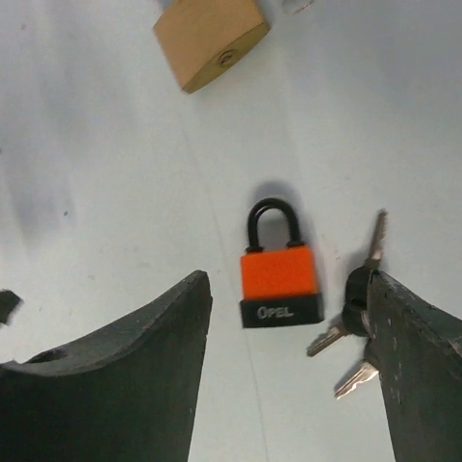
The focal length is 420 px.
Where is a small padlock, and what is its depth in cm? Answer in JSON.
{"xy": [282, 303], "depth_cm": 22.4}
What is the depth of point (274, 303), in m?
0.226
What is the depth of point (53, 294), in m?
0.325
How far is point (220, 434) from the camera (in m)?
0.267
